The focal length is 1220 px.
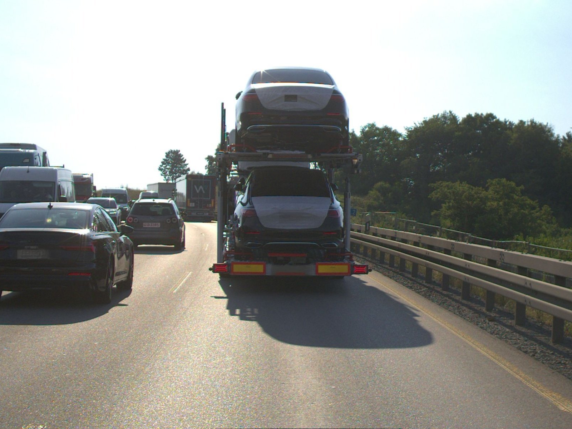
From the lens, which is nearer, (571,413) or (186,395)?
(571,413)

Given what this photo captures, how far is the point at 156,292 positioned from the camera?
19911 millimetres

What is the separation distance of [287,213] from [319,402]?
10.0 metres

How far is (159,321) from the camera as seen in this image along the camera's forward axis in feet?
51.1

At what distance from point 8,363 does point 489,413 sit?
15.1 feet

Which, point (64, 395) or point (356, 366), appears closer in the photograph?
point (64, 395)

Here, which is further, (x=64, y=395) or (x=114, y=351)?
(x=114, y=351)

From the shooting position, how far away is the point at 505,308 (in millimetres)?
17659

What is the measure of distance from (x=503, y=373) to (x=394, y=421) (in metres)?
2.70

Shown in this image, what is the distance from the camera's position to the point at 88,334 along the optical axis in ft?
44.8

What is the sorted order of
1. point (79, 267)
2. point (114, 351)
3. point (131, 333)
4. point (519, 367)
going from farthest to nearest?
1. point (79, 267)
2. point (131, 333)
3. point (114, 351)
4. point (519, 367)

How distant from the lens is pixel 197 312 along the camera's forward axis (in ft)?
54.2

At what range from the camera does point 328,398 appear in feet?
31.2

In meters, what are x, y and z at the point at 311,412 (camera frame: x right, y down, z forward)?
(0.19, 1.43, 8.90)

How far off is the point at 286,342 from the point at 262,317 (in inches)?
103

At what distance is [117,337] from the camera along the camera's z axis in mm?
13435

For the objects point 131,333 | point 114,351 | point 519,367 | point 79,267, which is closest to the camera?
point 519,367

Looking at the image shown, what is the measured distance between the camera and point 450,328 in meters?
14.8

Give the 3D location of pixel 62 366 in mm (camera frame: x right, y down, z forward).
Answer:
(-2024, 1364, 11113)

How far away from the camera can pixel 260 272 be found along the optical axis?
1945 centimetres

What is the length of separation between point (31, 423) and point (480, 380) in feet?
13.3

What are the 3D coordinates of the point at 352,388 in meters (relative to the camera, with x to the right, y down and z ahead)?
(0.54, 1.42, 10.01)

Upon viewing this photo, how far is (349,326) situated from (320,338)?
1.33 meters
